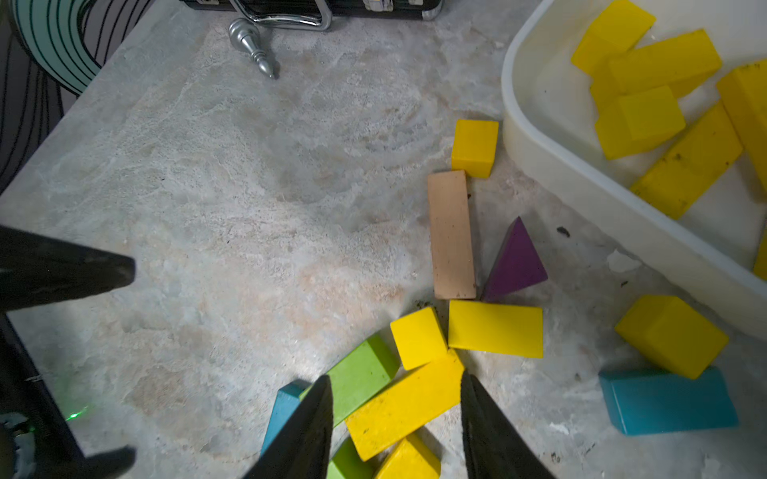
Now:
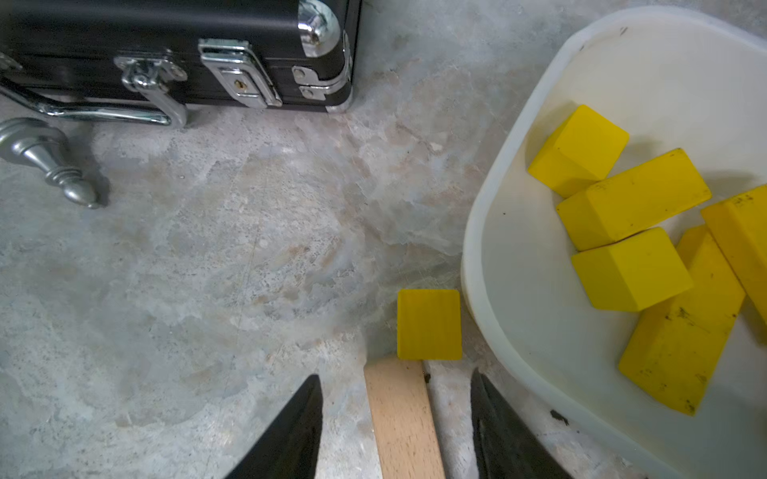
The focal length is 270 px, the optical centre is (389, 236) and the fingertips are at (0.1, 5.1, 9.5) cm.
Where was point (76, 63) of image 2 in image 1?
out of view
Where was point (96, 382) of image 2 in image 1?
[267, 176]
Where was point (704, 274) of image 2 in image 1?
[708, 132]
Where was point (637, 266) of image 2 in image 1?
[639, 110]
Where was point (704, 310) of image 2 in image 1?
[699, 157]
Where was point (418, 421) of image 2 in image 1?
[458, 209]
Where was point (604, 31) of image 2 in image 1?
out of view
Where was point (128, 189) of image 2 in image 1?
[290, 69]
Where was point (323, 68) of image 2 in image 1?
out of view
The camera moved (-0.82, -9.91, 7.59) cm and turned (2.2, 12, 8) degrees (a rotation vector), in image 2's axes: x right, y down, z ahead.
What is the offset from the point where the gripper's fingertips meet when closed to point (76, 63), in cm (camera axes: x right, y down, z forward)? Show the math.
In image 1: out of view, so can't triangulate
Estimated depth ~ 14.5 cm
Right of the camera ~ -16.9 cm
Down from the camera ~ -8.7 cm
From the fingertips = (right, down, depth) - fingertips = (-16.9, -8.7, 14.5) - (0.1, 5.1, 9.5) = (-17.0, -13.8, 5.0) cm
If I closed now, would that point be between the fingertips? no
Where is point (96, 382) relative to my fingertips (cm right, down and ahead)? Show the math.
In image 1: (267, 176)
Lens distortion: small, but non-square pixels can throw off triangulation
Estimated depth ~ 14.9 cm
Right of the camera ~ -16.2 cm
Down from the camera ~ 7.5 cm
From the fingertips = (right, down, depth) - fingertips = (-16.2, 7.5, 14.9) - (0.1, 5.1, 9.5) = (-16.3, 2.4, 5.4) cm
If I closed now, would that point be between the fingertips? no
